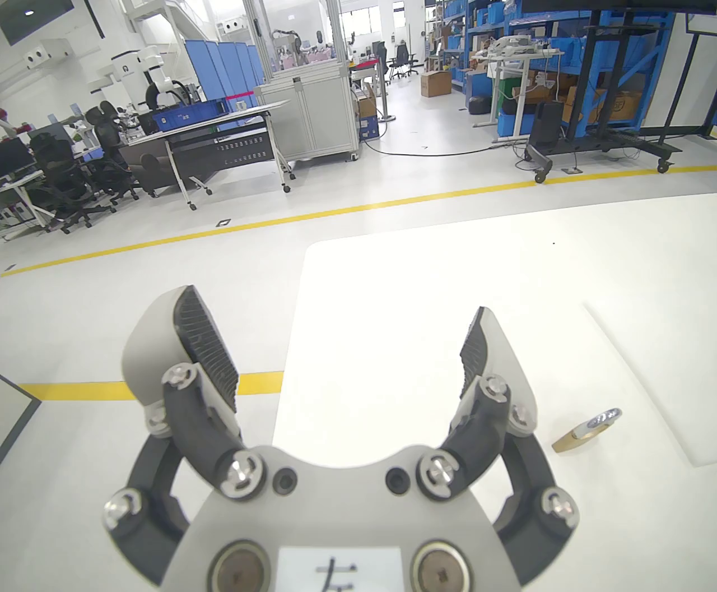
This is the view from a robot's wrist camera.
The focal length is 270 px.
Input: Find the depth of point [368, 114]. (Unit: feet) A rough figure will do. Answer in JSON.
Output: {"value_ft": 11}
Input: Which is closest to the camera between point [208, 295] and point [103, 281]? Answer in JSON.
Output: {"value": "point [208, 295]"}
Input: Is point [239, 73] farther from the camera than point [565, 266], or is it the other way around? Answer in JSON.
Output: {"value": "point [239, 73]"}
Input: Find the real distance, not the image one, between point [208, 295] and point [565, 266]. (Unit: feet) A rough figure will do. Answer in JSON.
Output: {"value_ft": 6}
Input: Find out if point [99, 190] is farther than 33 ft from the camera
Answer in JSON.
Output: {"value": false}
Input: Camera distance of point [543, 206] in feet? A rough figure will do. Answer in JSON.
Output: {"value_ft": 6}
